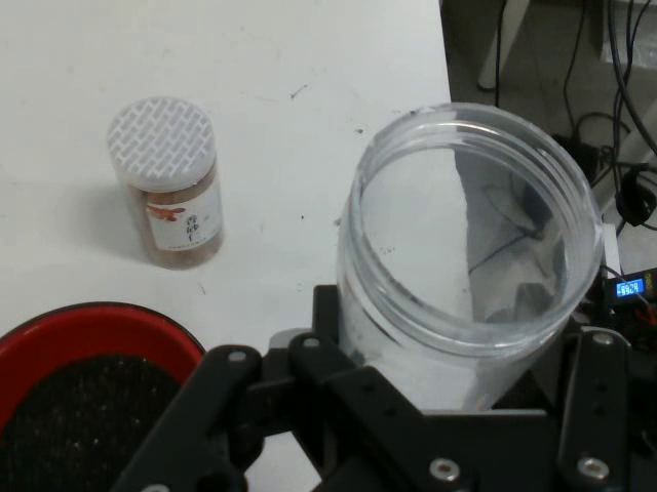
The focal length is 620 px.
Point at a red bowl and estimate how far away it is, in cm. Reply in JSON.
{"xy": [60, 337], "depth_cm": 38.7}
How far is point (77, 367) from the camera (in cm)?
40.2
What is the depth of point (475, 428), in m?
0.115
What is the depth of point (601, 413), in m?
0.113
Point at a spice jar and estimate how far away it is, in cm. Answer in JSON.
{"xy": [160, 140], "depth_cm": 38.2}
